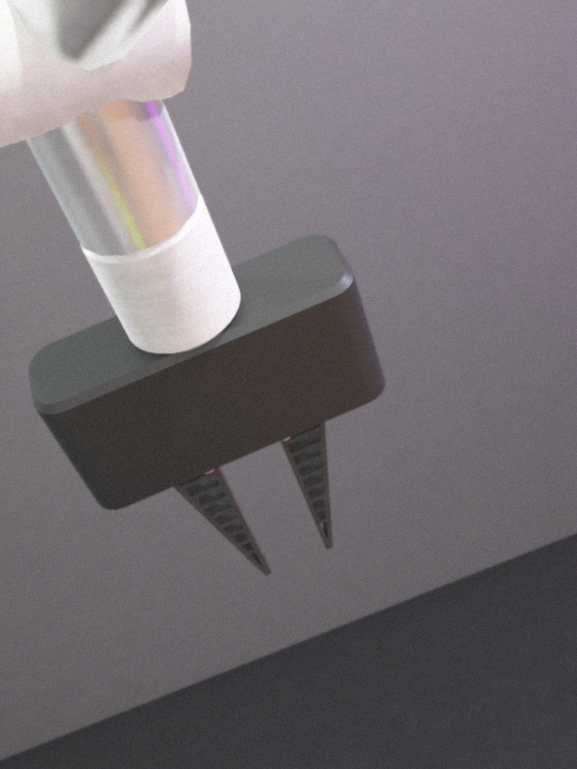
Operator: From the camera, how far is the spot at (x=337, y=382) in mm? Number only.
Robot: 397
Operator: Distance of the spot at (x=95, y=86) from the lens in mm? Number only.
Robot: 288
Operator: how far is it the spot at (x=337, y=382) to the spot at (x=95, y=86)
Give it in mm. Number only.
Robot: 157
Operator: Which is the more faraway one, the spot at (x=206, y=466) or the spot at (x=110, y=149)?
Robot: spot at (x=206, y=466)
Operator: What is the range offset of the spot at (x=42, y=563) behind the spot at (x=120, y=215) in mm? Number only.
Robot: 1939
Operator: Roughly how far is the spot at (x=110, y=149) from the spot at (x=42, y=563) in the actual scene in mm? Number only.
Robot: 2071
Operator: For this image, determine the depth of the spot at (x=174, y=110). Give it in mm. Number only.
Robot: 2143
